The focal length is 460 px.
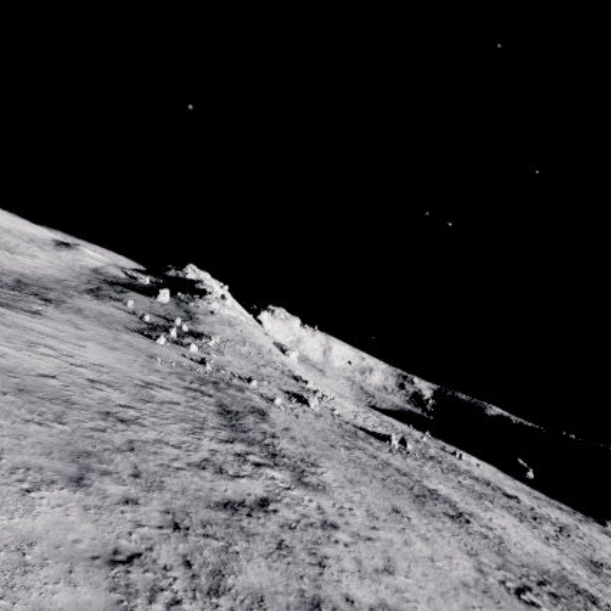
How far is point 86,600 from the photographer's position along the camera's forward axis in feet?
19.2

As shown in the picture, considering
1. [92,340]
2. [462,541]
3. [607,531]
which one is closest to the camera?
[462,541]

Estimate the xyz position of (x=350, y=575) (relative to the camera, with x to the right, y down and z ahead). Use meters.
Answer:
(1.06, 6.64, 12.08)

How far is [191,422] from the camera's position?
20541 mm

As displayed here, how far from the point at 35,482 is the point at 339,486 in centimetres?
1660

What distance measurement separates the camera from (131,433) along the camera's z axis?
47.0 feet

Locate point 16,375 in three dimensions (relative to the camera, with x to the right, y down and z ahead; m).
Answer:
(-9.02, 2.16, 13.95)

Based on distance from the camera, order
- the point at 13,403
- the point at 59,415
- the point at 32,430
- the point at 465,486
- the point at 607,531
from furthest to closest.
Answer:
1. the point at 607,531
2. the point at 465,486
3. the point at 59,415
4. the point at 13,403
5. the point at 32,430

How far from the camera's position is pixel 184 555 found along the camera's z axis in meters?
8.54

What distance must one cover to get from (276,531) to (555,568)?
23.6 meters

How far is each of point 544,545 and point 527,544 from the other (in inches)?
200

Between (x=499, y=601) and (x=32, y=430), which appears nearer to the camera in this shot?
(x=32, y=430)

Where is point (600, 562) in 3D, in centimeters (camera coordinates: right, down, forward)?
(2419, 2113, 4178)

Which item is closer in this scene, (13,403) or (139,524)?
(139,524)

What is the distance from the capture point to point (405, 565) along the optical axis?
15444 mm

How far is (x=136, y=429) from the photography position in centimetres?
1512

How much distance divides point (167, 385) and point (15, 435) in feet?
60.9

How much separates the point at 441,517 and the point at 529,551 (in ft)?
23.8

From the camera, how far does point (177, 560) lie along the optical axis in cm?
825

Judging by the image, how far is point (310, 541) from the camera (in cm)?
1309

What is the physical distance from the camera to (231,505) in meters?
12.7

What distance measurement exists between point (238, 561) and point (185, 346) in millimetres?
52988

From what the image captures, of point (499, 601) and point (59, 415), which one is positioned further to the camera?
point (499, 601)
